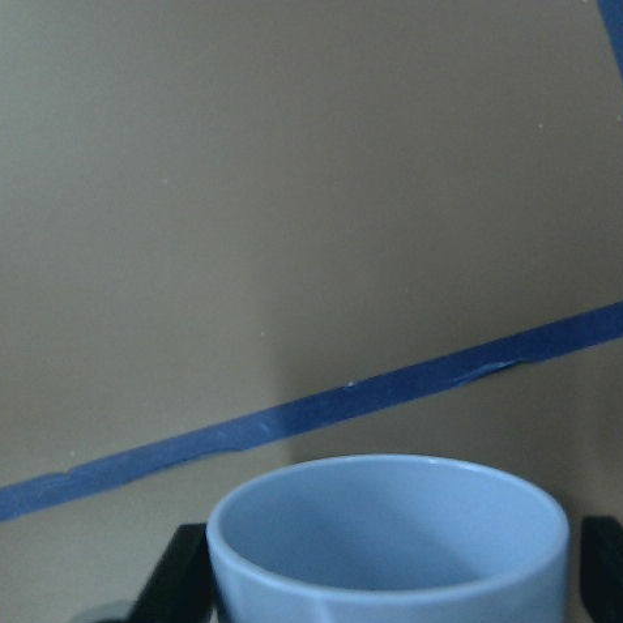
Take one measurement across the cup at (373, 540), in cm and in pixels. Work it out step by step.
Actual size ≈ 9.0 cm
Opposite edges: (208, 540), (567, 540)
Size in pixels = 567 - 208 = 359 px
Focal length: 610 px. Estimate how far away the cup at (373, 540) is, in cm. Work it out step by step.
Distance = focal length * actual size / size in pixels = 610 * 9.0 / 359 = 15.3 cm
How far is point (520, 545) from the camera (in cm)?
16.0
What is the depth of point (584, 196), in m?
0.176
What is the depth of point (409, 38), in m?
0.179
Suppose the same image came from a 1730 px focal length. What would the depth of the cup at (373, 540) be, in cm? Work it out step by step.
Distance = focal length * actual size / size in pixels = 1730 * 9.0 / 359 = 43.4 cm
